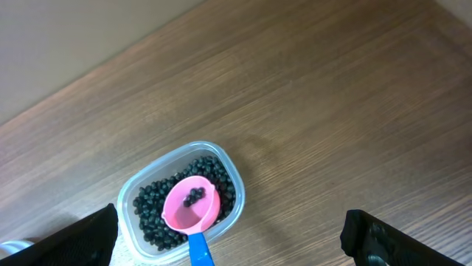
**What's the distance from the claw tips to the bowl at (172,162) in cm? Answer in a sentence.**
The distance separating the bowl at (172,162) from the fingertips is 24.3 centimetres.

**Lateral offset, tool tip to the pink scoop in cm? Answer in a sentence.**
The side offset from the fingertips to the pink scoop works out to 5.9 centimetres to the left.

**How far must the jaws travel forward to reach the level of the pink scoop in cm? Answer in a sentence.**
Depth-wise, along the approach, the pink scoop lies in front of the fingers by 17.2 centimetres.

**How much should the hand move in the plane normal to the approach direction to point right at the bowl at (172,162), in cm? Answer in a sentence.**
In gripper coordinates, pointing the fingers straight at the bowl at (172,162) calls for a shift of 8.3 centimetres to the left and 10.0 centimetres down.

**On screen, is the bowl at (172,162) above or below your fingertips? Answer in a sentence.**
The bowl at (172,162) appears above the fingertips in the camera image.

